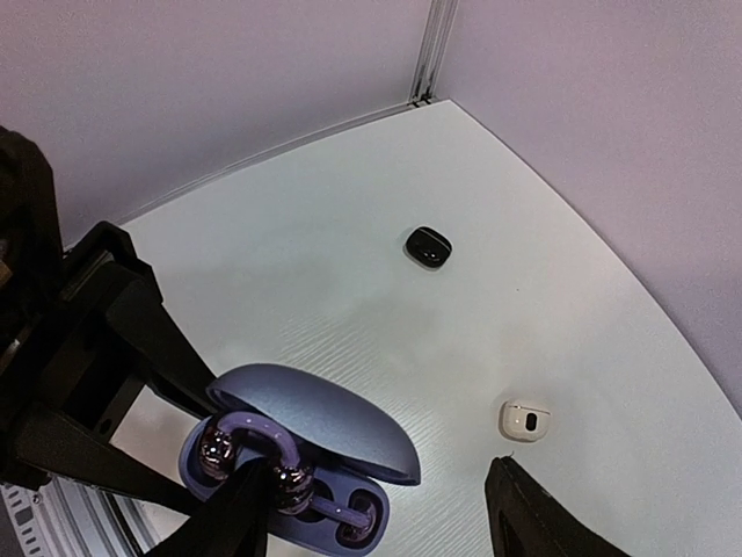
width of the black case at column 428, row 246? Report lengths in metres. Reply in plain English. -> 0.05 m wide.
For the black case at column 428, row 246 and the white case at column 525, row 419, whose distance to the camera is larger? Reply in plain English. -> The black case is more distant.
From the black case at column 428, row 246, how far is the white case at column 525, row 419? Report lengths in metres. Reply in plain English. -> Looks like 0.23 m.
